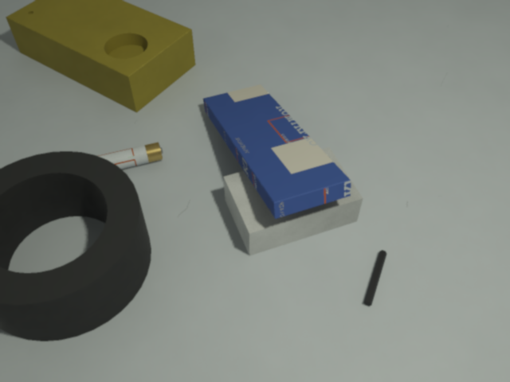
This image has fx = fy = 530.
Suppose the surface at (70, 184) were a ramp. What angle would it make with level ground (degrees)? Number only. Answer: 90
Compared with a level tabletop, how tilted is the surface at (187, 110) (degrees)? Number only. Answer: 0
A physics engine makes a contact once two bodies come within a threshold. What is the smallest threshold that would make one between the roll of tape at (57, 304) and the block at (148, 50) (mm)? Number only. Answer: 94
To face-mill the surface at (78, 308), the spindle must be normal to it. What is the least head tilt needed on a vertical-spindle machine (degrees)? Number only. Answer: 90
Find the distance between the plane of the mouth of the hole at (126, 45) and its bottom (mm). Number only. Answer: 12
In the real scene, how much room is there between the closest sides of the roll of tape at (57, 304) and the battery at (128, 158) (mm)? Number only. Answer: 18
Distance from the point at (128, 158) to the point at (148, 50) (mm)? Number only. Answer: 104
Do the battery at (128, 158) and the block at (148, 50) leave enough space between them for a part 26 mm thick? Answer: yes
